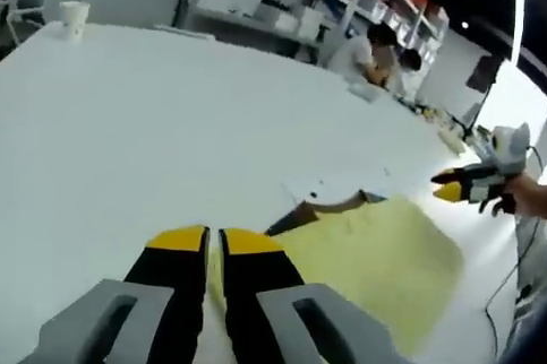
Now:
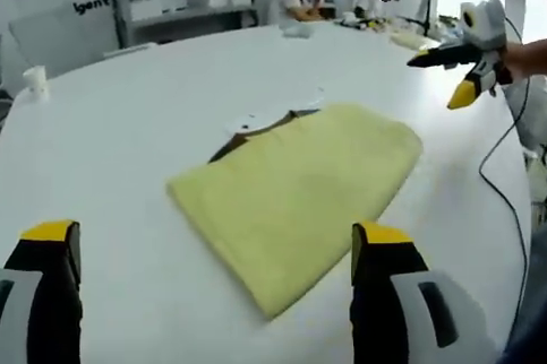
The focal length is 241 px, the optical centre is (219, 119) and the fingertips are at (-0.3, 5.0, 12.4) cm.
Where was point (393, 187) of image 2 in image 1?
[435, 316]
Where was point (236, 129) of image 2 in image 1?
[303, 194]
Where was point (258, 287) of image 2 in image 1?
out of view
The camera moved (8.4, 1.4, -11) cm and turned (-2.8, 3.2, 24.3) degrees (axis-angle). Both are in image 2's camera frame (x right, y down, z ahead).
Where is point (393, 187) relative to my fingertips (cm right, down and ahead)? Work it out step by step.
Match in image 1: (435, 316)
Lens distortion: too large to triangulate
Estimated depth ≈ 24.9 cm
Right of the camera ≈ 23.1 cm
Down from the camera ≈ 9.0 cm
Offset = (right, down, depth) - fingertips = (23.1, 9.0, 24.9) - (-0.3, 5.0, 12.4) = (23.4, 4.0, 12.5) cm
If I closed now, would that point be between the fingertips? no
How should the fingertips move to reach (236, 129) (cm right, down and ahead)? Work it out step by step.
Match in image 1: (303, 194)
Lens distortion: too large to triangulate
Estimated depth ≈ 38.8 cm
Right of the camera = (x - centre x) * depth / focal length = (236 - 219) * 38.8 / 241 = 2.7 cm
Down from the camera = (y - centre y) * depth / focal length = (129 - 119) * 38.8 / 241 = 1.6 cm
Offset = (right, down, depth) - fingertips = (2.7, 1.6, 38.8) - (-0.3, 5.0, 12.4) = (3.0, -3.4, 26.4) cm
If I closed now, would that point be between the fingertips? no
